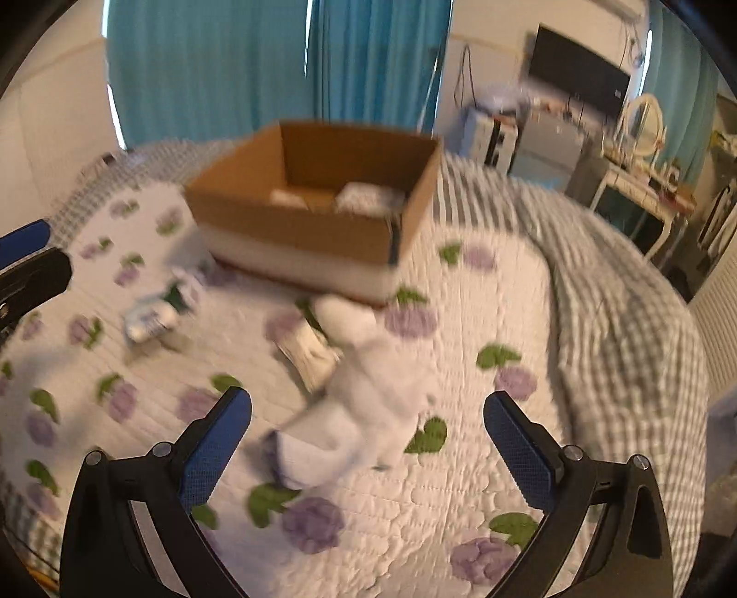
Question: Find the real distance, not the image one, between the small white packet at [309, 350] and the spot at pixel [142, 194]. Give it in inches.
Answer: 19.3 in.

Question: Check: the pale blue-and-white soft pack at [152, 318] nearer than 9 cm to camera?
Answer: No.

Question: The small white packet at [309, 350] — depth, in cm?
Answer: 22.0 cm.

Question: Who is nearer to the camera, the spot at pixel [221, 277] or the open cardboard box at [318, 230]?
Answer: The open cardboard box at [318, 230].

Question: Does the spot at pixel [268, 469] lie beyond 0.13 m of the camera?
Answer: Yes.

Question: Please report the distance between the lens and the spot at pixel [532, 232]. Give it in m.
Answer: 0.361 m.

